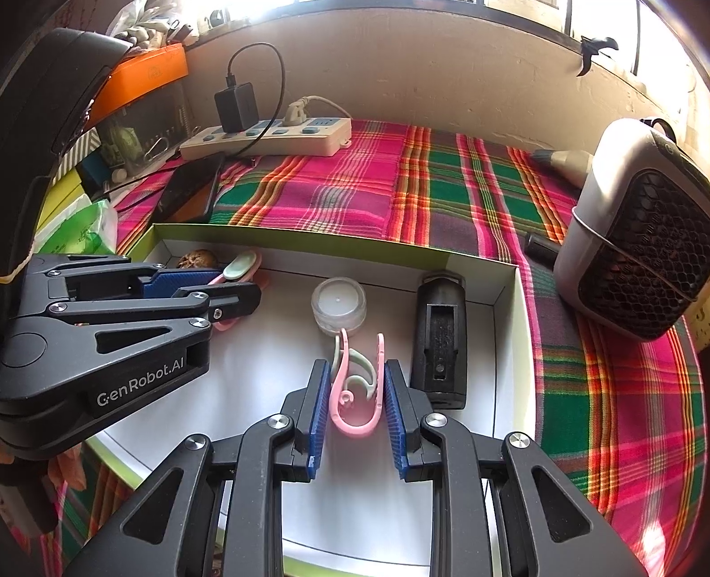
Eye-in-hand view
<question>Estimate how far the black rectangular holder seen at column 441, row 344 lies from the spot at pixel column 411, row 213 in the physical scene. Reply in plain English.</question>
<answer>Going straight from the spot at pixel column 411, row 213 to the black rectangular holder seen at column 441, row 344 covers 12.4 centimeters.</answer>
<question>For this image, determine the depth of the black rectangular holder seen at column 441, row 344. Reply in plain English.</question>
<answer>The distance from the camera to the black rectangular holder seen at column 441, row 344 is 11.3 centimeters.</answer>
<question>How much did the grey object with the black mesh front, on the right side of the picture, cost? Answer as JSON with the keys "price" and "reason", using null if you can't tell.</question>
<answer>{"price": null, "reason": "I can't tell what it cost from the photo."}</answer>
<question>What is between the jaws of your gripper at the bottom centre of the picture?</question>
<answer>A small pink and grey clip-like object is between the blue pads of my gripper.</answer>
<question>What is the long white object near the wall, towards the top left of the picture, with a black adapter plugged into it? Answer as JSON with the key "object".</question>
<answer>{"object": "power strip"}</answer>
